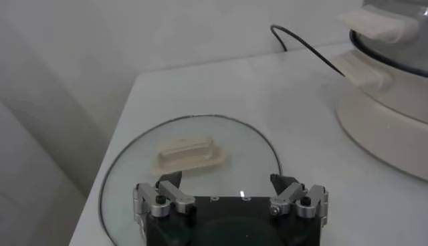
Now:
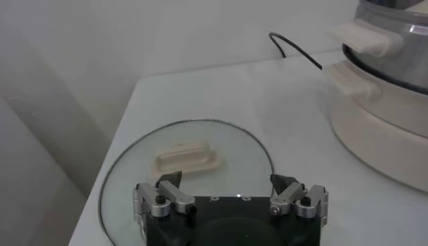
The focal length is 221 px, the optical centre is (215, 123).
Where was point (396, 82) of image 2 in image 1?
[409, 70]
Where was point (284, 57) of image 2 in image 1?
[285, 50]
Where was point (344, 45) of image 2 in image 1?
[351, 34]
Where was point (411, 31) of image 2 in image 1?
[426, 14]
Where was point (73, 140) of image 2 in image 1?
[71, 138]
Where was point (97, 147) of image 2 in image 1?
[97, 146]
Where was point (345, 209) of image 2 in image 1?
[356, 204]
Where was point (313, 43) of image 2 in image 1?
[315, 36]
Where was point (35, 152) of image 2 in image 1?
[33, 152]
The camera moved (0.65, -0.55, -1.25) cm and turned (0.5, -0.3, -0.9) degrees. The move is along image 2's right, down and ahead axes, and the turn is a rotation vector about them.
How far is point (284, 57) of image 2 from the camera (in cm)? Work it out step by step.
In image 1: (285, 50)
Lens distortion: small
Without the rotation = (285, 50) rotated by (-0.5, 0.3, 0.9) degrees = (287, 53)
Parallax in y = 53 - 57 = -4 px, too small to triangulate
Estimated depth ≈ 65.1 cm
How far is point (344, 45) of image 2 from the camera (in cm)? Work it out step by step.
In image 1: (351, 34)
Lens distortion: small
Without the rotation = (351, 34) rotated by (-0.5, 0.3, 0.9) degrees = (353, 38)
Parallax in x = 353 - 344 = 9 px, too small to triangulate
Estimated depth ≈ 32.6 cm
